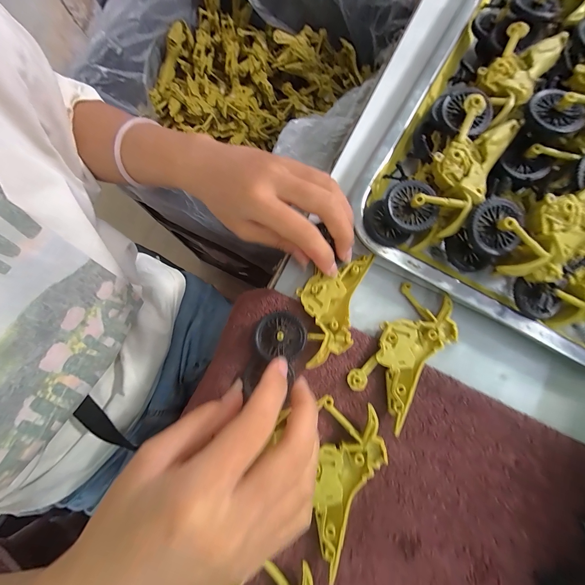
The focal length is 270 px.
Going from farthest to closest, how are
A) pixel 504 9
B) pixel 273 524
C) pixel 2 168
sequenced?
pixel 504 9 → pixel 2 168 → pixel 273 524

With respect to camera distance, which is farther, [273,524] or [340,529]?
[340,529]

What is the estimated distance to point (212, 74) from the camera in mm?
545

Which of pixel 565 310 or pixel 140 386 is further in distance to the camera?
pixel 140 386

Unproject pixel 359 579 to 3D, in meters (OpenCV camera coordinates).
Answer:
(0.045, 0.192, 0.180)

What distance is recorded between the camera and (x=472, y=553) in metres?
0.183

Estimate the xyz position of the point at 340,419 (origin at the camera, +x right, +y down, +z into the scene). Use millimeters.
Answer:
(35, 92, 194)

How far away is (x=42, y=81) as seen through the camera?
21.7 cm

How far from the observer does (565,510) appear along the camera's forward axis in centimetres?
18.6

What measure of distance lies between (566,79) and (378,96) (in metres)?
0.133

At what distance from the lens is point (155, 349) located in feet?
1.023

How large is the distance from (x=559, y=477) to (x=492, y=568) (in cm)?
7.7

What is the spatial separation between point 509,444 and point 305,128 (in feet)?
1.197

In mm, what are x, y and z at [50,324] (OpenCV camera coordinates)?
(-190, 25, 211)

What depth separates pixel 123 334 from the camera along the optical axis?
0.874ft

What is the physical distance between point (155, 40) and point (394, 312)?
1.960ft

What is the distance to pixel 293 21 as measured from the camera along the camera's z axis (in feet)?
1.730

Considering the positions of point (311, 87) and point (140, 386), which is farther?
point (311, 87)

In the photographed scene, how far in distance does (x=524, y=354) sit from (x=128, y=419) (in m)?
0.372

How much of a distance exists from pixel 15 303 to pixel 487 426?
0.346 meters

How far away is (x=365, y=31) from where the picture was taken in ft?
1.531

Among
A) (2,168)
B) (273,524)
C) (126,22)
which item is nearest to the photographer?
(273,524)

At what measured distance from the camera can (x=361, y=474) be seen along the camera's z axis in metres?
0.182
